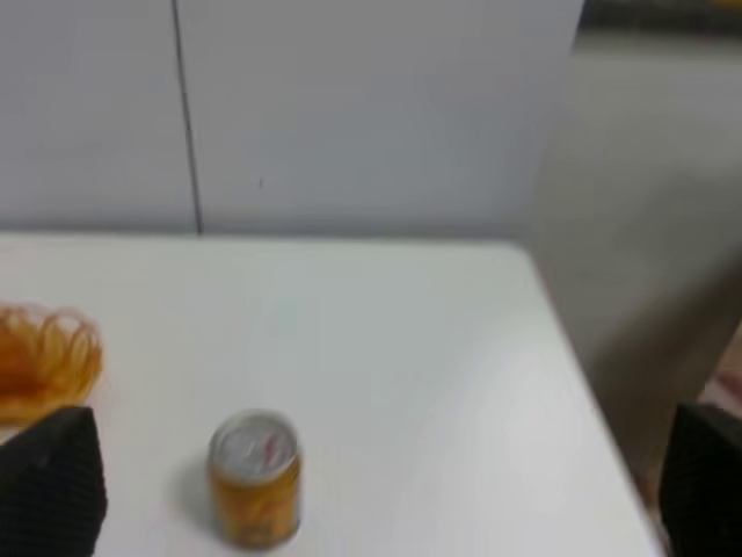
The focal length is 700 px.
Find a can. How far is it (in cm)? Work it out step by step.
Position in the image: (253, 449)
Endpoints: (210, 479), (299, 479)
Size in pixels = 299 - 210 = 89 px
True size ≈ 5.9 cm
Depth = focal length · true size / size in pixels = 700 · 5.9 / 89 = 46.4 cm
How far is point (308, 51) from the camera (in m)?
0.728
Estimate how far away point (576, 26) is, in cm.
73.6
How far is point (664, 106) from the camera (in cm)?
92.6
